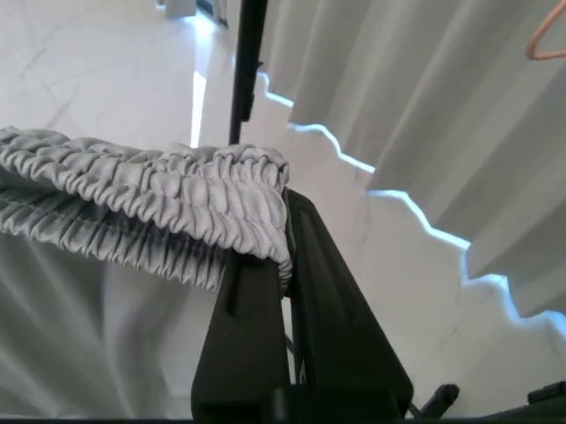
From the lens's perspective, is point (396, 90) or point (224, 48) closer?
point (396, 90)

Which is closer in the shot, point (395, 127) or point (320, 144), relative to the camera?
point (395, 127)

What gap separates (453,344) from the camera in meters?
1.12

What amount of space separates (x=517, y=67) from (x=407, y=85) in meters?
0.30

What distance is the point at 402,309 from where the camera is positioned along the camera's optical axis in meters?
1.15

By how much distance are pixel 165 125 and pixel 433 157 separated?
943 millimetres

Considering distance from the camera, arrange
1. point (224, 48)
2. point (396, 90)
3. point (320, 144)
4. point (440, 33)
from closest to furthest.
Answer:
point (440, 33) < point (396, 90) < point (320, 144) < point (224, 48)

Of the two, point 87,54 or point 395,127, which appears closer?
point 395,127

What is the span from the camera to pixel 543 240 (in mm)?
1064

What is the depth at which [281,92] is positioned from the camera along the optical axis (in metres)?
1.59

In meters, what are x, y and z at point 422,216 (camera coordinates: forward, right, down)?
(1.360, 0.472, 0.013)

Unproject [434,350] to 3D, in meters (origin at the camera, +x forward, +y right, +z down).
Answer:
(1.095, 0.414, 0.382)

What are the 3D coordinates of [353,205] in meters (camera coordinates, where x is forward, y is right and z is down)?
(1.351, 0.236, -0.024)

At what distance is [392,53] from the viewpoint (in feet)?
3.78

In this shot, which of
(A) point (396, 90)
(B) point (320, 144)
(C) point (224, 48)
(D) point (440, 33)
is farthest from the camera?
(C) point (224, 48)

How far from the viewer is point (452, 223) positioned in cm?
128.2

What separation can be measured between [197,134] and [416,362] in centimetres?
103.8

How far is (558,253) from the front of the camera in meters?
1.06

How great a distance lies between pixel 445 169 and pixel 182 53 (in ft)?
4.01

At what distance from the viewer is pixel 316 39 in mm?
1290

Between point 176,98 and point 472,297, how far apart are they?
127.7 cm

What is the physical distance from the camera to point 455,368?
1.08m

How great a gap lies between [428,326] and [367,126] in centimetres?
67.3
